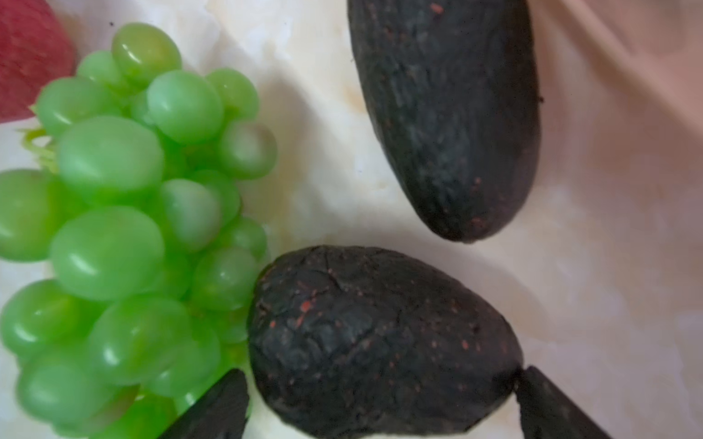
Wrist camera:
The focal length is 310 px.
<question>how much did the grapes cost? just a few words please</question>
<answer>can't tell from the photo</answer>
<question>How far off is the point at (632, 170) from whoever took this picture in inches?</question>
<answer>4.3</answer>
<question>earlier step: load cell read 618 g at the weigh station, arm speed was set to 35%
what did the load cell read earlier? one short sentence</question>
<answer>the load cell read 618 g.</answer>
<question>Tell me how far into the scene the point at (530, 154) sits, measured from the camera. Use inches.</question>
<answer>3.0</answer>
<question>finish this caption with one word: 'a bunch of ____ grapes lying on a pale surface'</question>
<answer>green</answer>
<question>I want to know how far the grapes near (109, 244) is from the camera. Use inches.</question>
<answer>2.8</answer>
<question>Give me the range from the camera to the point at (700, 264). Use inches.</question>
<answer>4.3</answer>
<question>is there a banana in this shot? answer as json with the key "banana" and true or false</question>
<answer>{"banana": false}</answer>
